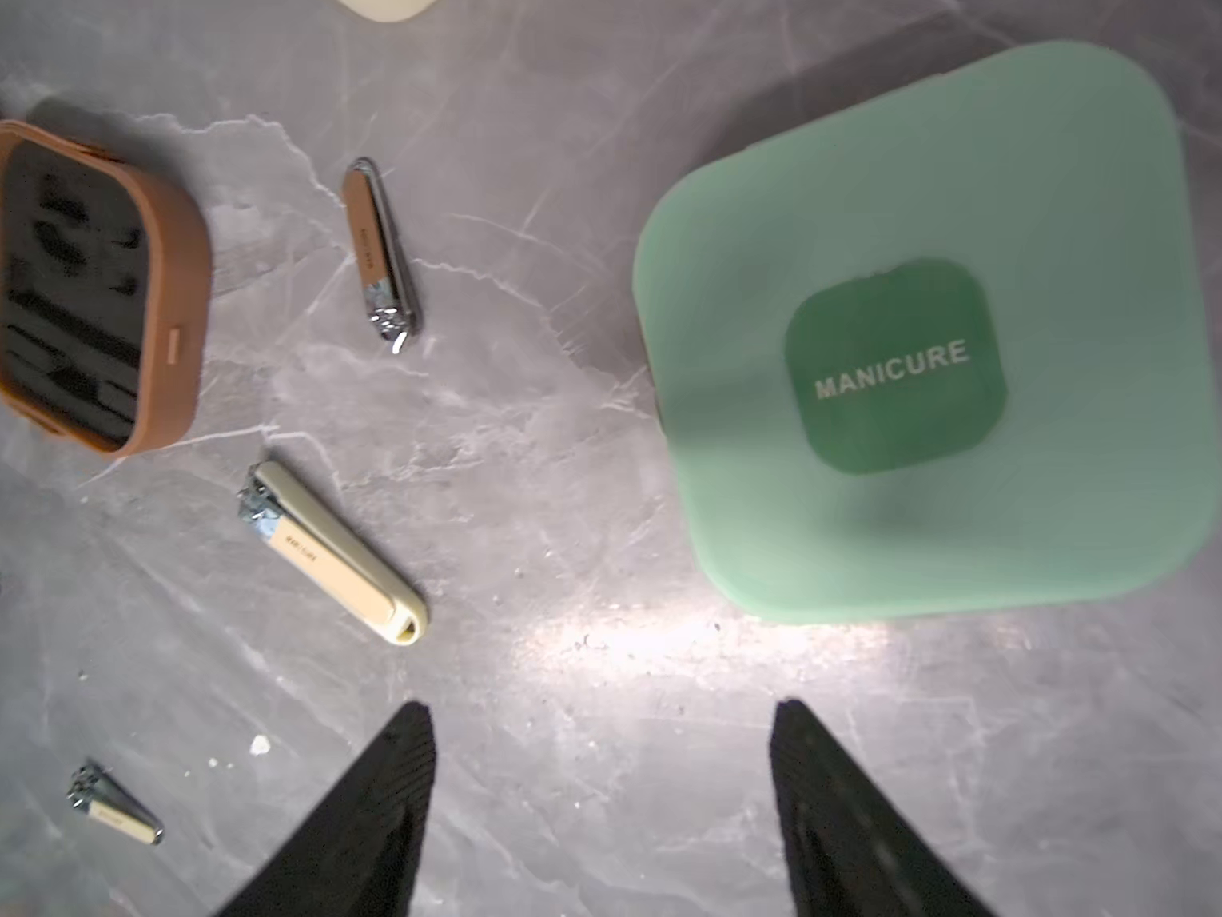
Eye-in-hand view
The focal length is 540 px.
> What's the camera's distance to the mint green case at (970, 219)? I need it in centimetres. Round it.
approx. 11cm
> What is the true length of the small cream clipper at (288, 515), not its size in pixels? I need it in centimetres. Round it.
approx. 9cm
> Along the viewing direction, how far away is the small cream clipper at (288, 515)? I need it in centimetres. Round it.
approx. 20cm
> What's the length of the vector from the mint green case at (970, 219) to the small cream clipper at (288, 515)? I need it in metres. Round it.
approx. 0.22m
